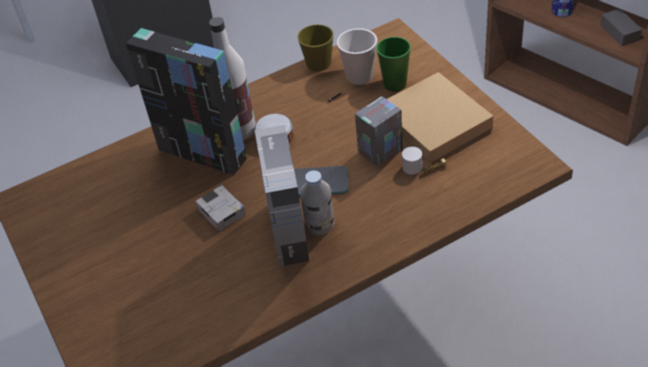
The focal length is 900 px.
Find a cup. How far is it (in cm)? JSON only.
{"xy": [358, 54], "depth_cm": 204.8}
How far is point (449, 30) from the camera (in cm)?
333.3
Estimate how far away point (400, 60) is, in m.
2.02
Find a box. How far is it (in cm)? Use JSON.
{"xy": [379, 131], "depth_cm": 187.5}
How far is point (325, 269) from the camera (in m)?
1.76
